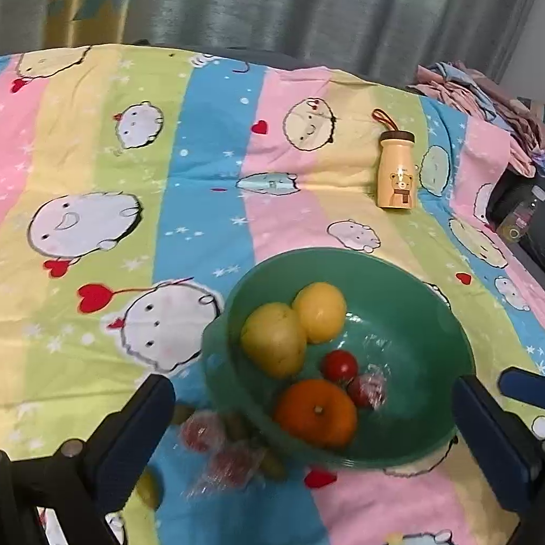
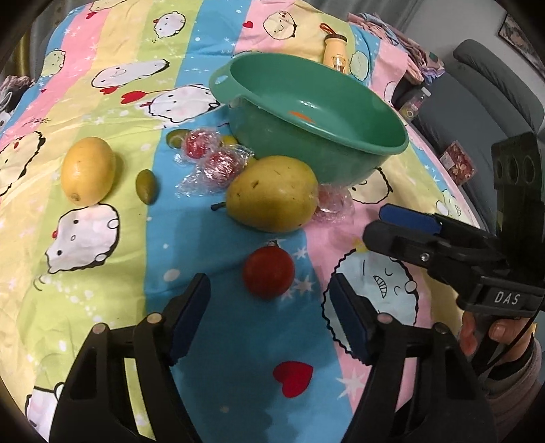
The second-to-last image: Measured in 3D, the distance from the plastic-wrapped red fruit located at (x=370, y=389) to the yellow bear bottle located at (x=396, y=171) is 15.6 in.
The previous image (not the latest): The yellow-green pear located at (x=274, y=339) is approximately 2.4 in in width.
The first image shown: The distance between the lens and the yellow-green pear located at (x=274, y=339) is 10.2 in.
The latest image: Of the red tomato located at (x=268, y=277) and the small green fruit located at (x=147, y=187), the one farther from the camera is the small green fruit.
